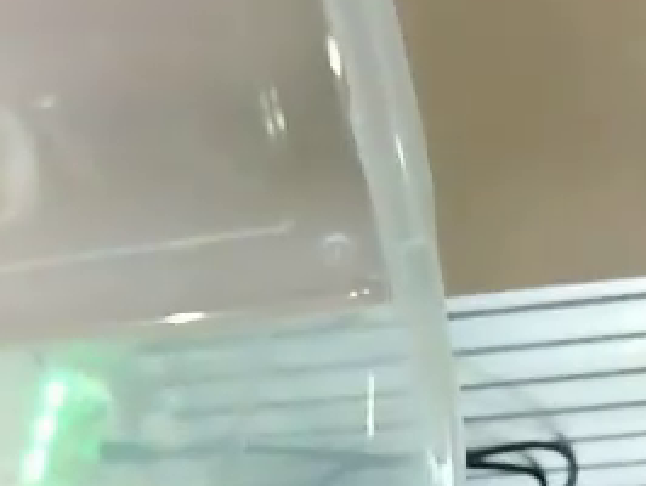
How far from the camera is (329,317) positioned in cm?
28.6

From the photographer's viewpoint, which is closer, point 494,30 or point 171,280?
point 494,30

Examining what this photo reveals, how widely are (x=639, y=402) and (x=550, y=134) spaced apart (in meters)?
0.328

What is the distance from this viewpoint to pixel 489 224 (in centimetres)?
25.5

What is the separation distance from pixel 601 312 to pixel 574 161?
0.251m

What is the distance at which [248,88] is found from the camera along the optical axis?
0.235m

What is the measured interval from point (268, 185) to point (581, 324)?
0.907ft

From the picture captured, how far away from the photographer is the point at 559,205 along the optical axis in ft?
0.812

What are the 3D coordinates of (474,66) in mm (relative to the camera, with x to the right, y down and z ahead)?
(38, -46, 223)

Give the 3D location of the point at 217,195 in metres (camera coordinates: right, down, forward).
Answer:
(-0.031, -0.014, 0.260)

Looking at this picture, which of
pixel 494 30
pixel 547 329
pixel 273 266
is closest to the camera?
pixel 494 30

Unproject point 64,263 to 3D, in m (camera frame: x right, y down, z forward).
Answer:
(-0.085, 0.005, 0.282)

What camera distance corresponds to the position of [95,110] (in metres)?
0.243

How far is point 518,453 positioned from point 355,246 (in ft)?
1.099

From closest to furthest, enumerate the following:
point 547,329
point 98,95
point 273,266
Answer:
point 98,95, point 273,266, point 547,329

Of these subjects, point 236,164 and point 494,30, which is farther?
point 236,164

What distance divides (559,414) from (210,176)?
34.4cm

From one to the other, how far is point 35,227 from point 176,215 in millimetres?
48

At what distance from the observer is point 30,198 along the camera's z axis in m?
0.266

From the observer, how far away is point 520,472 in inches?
22.14

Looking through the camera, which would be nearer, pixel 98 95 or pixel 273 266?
pixel 98 95

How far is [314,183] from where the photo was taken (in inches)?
9.97

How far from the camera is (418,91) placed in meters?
0.230
